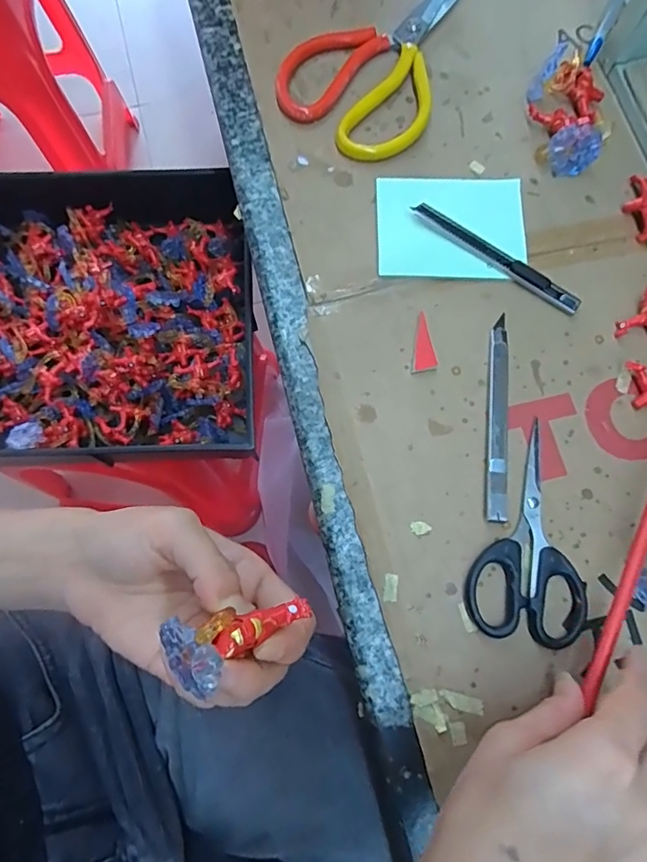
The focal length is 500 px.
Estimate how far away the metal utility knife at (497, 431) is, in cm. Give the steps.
Opposite edges: (498, 319), (496, 523)
Actual span across the view ~ 12.6 cm
Span in the image = sqrt((498 - 496)**2 + (523 - 319)**2) = 204 px
Depth = focal length * actual span / span in the image = 500 * 12.6 / 204 = 30.9 cm
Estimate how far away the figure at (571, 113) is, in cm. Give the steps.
Opposite edges: (559, 34), (599, 156)
Actual span across the view ~ 9.0 cm
Span in the image = sqrt((599 - 559)**2 + (156 - 34)**2) = 128 px
Depth = focal length * actual span / span in the image = 500 * 9.0 / 128 = 35.2 cm
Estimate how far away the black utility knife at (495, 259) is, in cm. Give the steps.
Opposite edges: (414, 206), (577, 309)
Actual span across the view ~ 12.8 cm
Span in the image = sqrt((577 - 414)**2 + (309 - 206)**2) = 193 px
Depth = focal length * actual span / span in the image = 500 * 12.8 / 193 = 33.2 cm
